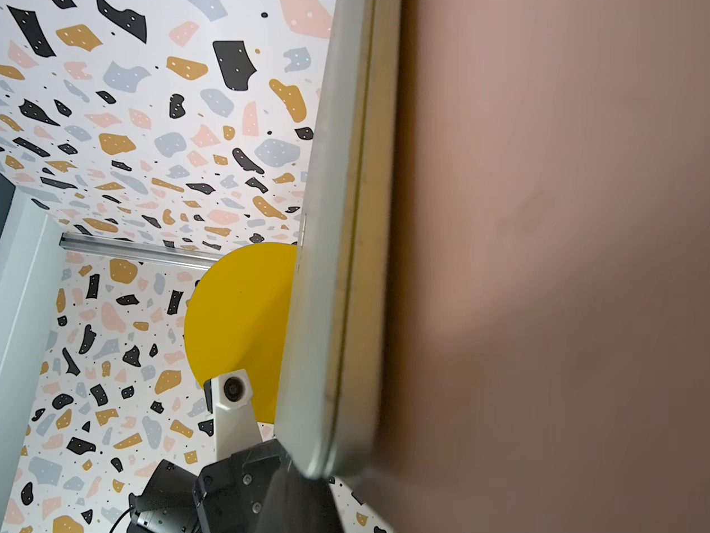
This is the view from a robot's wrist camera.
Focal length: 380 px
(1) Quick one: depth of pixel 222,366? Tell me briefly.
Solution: Around 0.405 meters.
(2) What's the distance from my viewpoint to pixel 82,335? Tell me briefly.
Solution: About 0.750 meters from the camera.
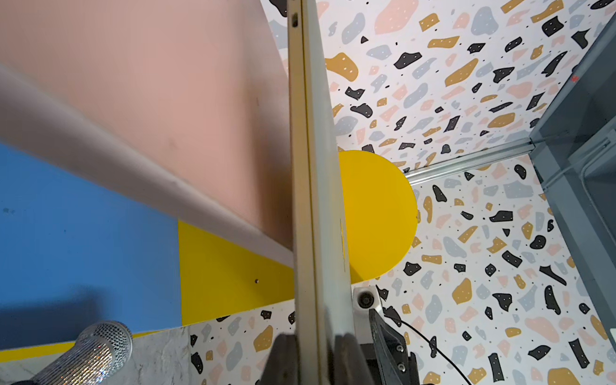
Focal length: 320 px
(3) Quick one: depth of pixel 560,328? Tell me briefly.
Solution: Around 0.710 meters.
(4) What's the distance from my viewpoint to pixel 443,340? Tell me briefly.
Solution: About 0.742 meters from the camera.
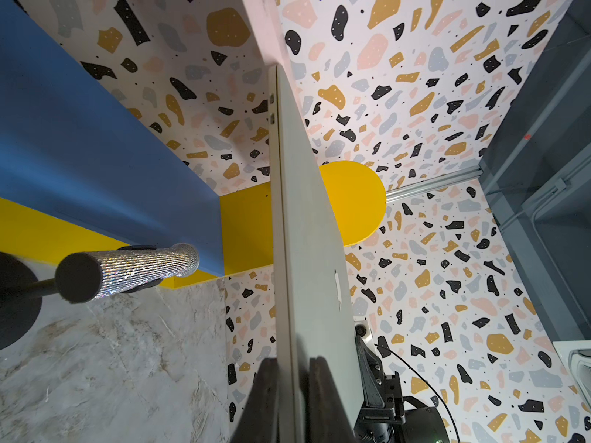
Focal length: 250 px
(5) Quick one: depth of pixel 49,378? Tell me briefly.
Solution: Around 0.327 meters.
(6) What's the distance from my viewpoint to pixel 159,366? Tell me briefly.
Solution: About 0.502 meters from the camera.
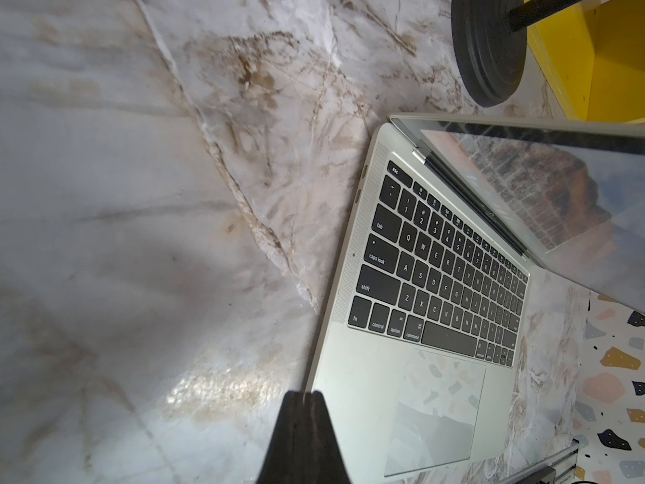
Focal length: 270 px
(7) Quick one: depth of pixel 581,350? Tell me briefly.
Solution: Around 0.579 meters.
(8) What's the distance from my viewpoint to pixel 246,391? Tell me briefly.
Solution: About 0.130 meters from the camera.
